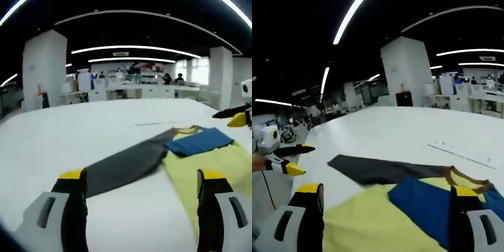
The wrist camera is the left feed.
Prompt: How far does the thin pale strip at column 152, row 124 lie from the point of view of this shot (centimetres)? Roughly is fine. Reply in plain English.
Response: Somewhere near 51 cm.

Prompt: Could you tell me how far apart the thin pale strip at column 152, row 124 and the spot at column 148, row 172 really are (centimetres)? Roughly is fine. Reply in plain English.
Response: Looks like 29 cm.

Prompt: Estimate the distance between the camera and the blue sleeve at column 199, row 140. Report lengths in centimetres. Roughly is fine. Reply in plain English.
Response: Maybe 34 cm.

